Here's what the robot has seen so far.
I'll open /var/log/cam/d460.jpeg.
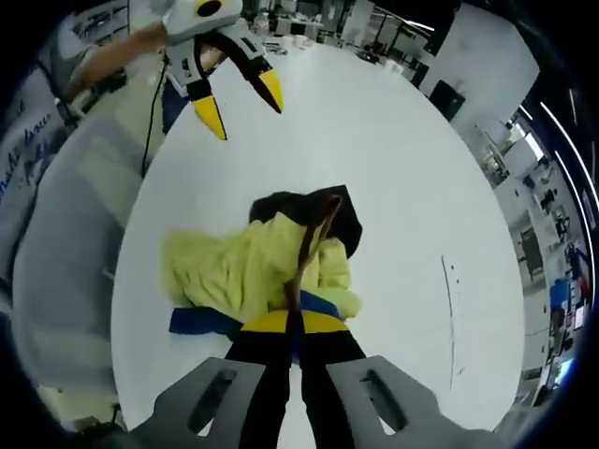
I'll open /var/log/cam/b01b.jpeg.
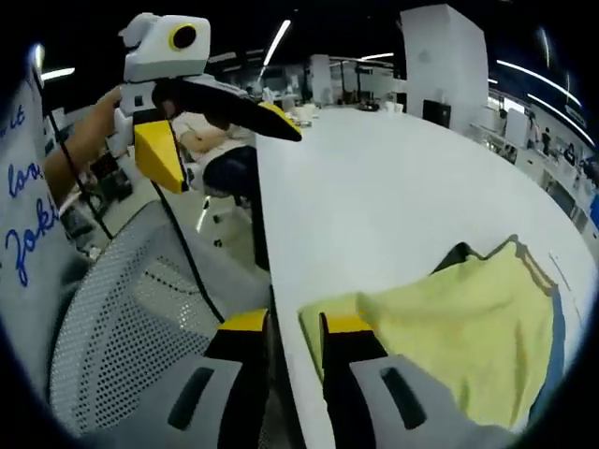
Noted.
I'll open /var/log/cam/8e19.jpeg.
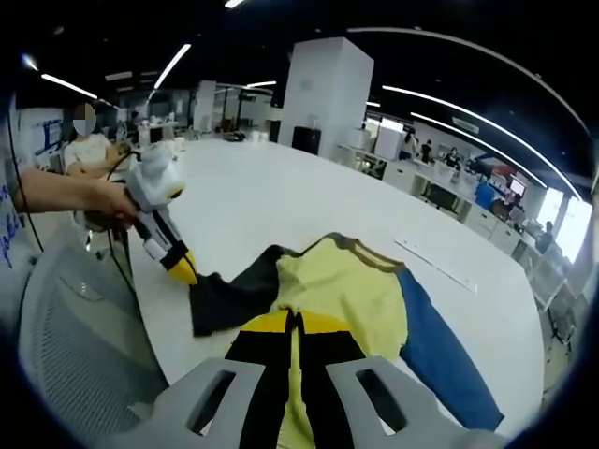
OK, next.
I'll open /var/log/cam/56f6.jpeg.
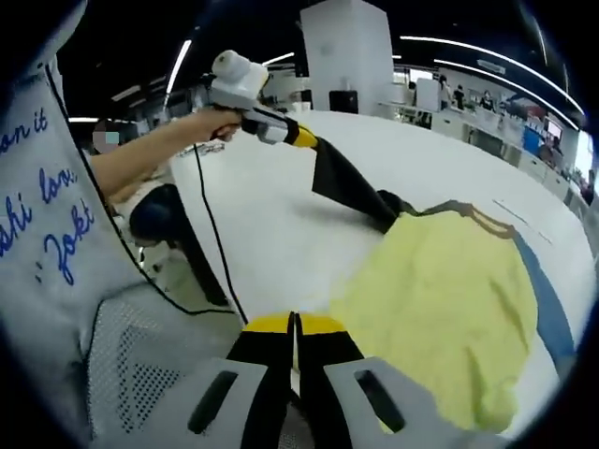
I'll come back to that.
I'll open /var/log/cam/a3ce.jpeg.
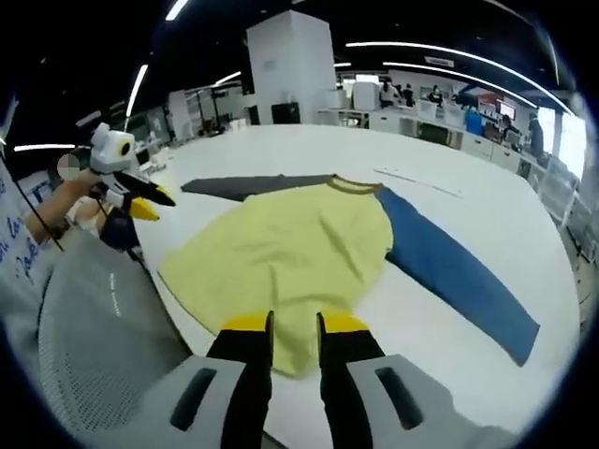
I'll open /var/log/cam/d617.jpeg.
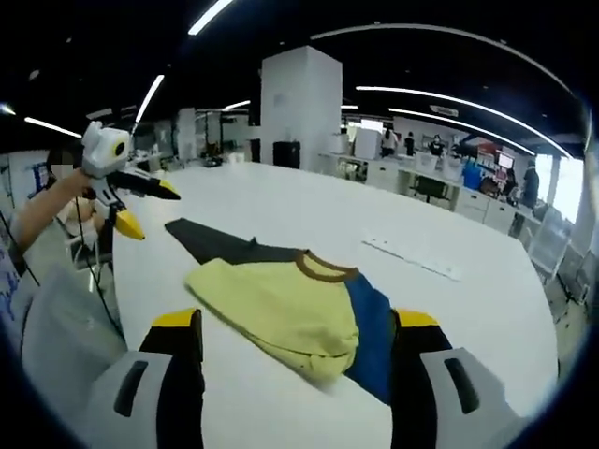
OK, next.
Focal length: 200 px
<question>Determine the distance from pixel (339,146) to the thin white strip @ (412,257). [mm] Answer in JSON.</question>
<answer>{"value_mm": 2357}</answer>
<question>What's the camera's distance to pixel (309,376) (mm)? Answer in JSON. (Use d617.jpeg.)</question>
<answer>{"value_mm": 200}</answer>
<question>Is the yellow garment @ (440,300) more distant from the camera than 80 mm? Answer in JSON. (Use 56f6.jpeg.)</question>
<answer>{"value": true}</answer>
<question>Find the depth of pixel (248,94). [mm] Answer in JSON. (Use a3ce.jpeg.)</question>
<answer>{"value_mm": 2937}</answer>
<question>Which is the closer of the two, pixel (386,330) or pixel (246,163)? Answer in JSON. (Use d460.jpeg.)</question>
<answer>{"value": "pixel (386,330)"}</answer>
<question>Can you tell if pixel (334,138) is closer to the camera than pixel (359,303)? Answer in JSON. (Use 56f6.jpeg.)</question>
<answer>{"value": false}</answer>
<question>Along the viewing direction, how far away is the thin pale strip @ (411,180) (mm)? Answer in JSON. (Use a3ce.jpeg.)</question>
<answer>{"value_mm": 451}</answer>
